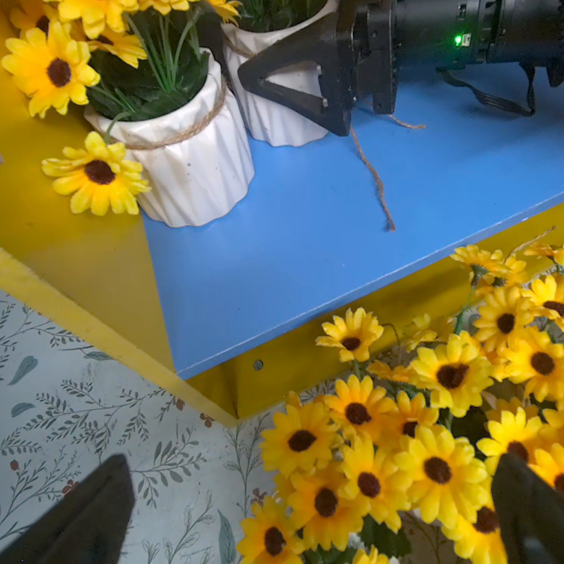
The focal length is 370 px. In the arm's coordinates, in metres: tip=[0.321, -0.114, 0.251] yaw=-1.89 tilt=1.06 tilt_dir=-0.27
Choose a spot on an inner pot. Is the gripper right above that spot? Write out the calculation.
Inner pot: pixel (278, 116)
Where the gripper would land: (330, 497)
Error right in the image ≈ -0.028 m
Error up in the image ≈ 0.227 m
Image right, in the arm's axes = (cos(yaw), sin(yaw)) = (cos(-1.89), sin(-1.89)) = (-0.314, -0.949)
Image up, in the arm's axes = (-sin(yaw), cos(yaw)) = (0.949, -0.314)
Move = error right * image right + error up * image up = -0.028 * (-0.314, -0.949) + 0.227 * (0.949, -0.314) = (0.224, -0.045) m
Goal = tip + move = (0.321, -0.114) + (0.224, -0.045) = (0.545, -0.159) m
Length of the move = sqrt(0.224^2 + (-0.045)^2) = 0.228 m
Lined up (within 0.02 m)? 0.228 >= 0.02, so no
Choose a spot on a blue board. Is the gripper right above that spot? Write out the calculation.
Blue board: pixel (325, 253)
Where the gripper would land: (330, 497)
Error right in the image ≈ 0.002 m
Error up in the image ≈ 0.129 m
Image right, in the arm's axes = (cos(yaw), sin(yaw)) = (cos(-1.89), sin(-1.89)) = (-0.314, -0.949)
Image up, in the arm's axes = (-sin(yaw), cos(yaw)) = (0.949, -0.314)
Move = error right * image right + error up * image up = 0.002 * (-0.314, -0.949) + 0.129 * (0.949, -0.314) = (0.122, -0.042) m
Goal = tip + move = (0.321, -0.114) + (0.122, -0.042) = (0.443, -0.156) m
Length of the move = sqrt(0.122^2 + (-0.042)^2) = 0.129 m
Lined up (within 0.02 m)? 0.129 >= 0.02, so no
